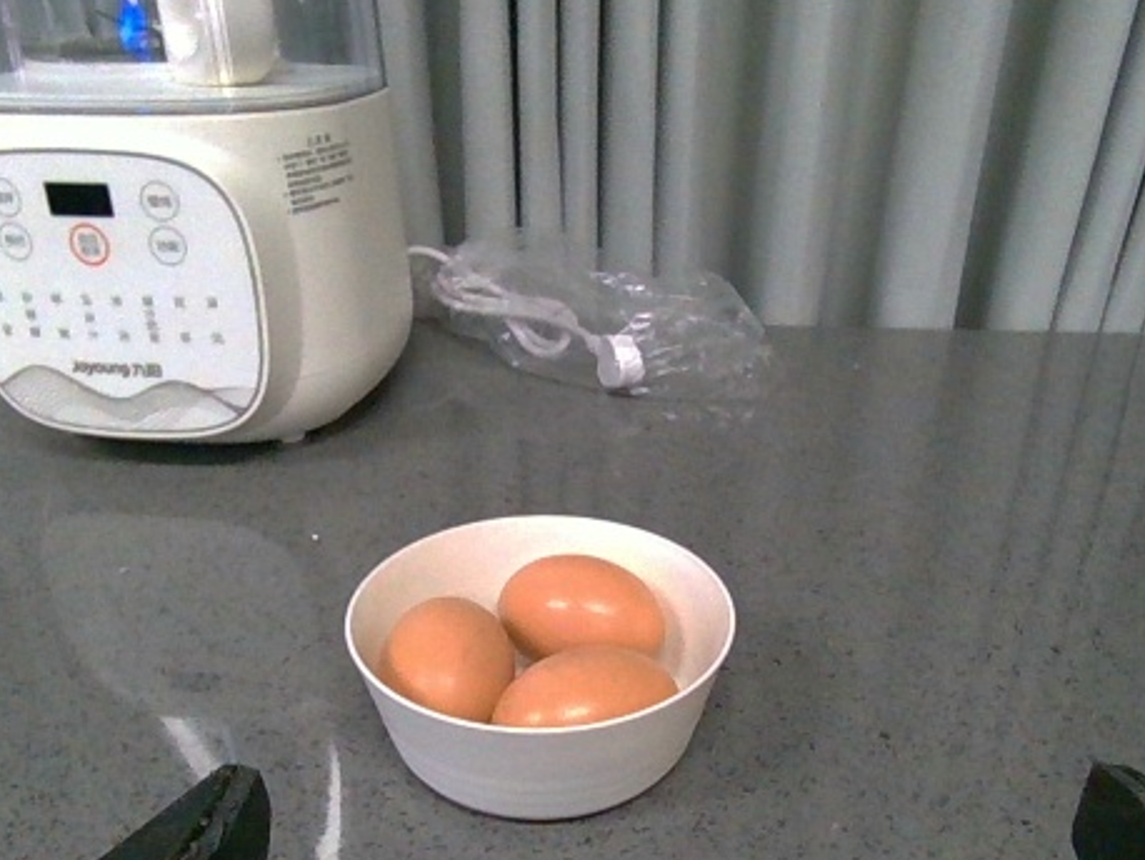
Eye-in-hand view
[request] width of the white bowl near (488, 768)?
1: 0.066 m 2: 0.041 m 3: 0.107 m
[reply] 3
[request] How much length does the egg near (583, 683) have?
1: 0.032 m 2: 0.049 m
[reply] 2
